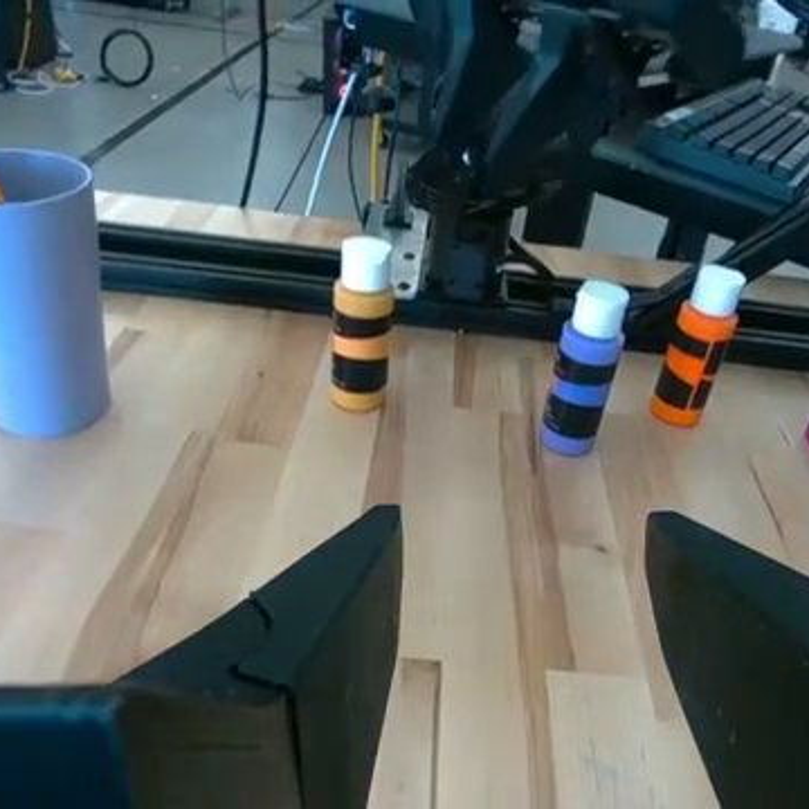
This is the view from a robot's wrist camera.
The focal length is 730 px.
In standard image coordinates, is the x value of the white cap at (601, 302) less than half the image width? Answer: no
Measuring sideways from the white cap at (601, 302), which edge of the frame, left or right, could a ruler reach only in the longest distance? Answer: left
